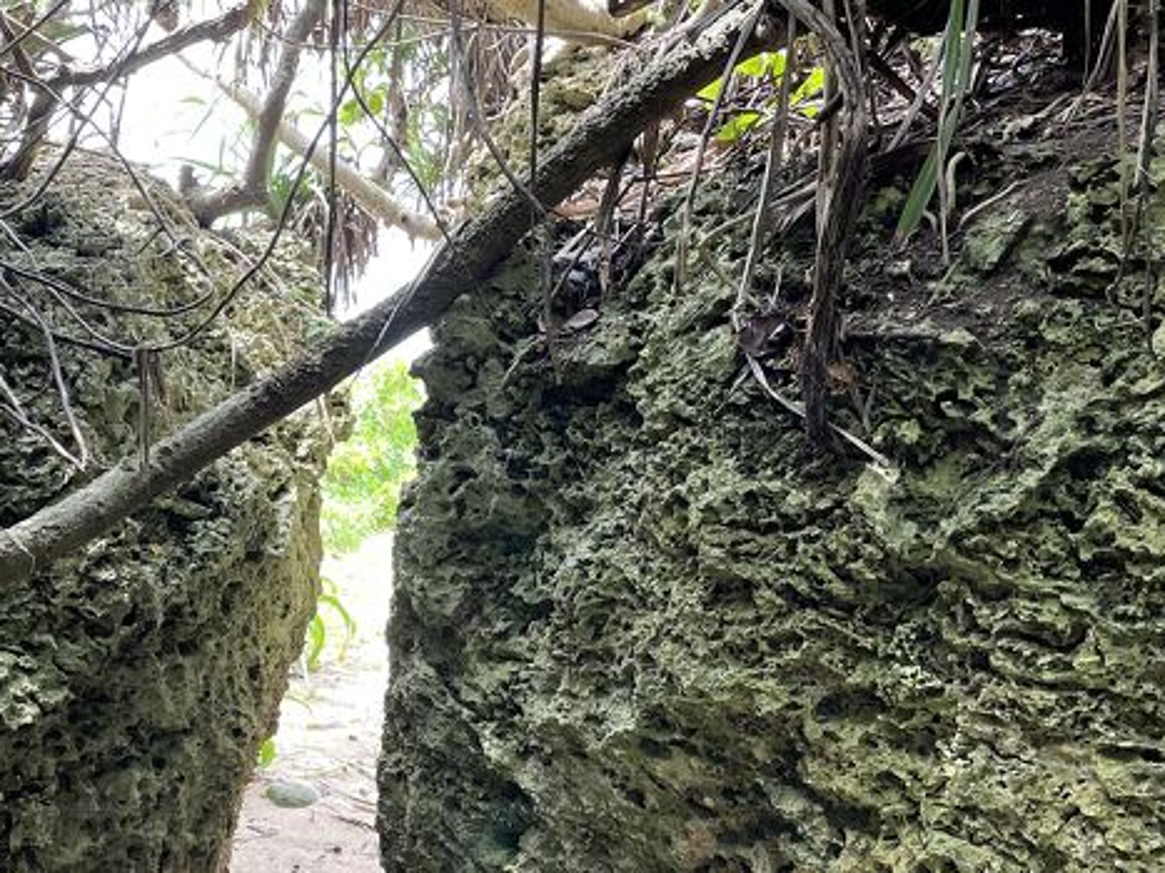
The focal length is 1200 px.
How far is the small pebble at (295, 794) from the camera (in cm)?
418.8
